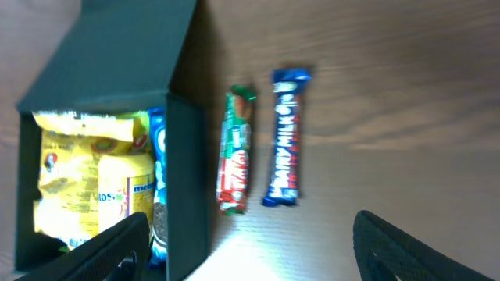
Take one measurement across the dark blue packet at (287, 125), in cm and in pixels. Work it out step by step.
Actual span ≈ 14.1 cm
Edges: (281, 204), (292, 69)
Span in the image = sqrt((292 - 281)^2 + (204 - 69)^2) = 135 px
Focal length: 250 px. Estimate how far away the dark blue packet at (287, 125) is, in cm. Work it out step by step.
Distance = focal length * actual span / span in the image = 250 * 14.1 / 135 = 26.1 cm
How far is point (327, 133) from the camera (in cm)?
27.1
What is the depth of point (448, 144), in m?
0.24
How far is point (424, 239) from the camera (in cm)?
24.0
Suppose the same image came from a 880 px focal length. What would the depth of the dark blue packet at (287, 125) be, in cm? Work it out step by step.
Distance = focal length * actual span / span in the image = 880 * 14.1 / 135 = 91.9 cm
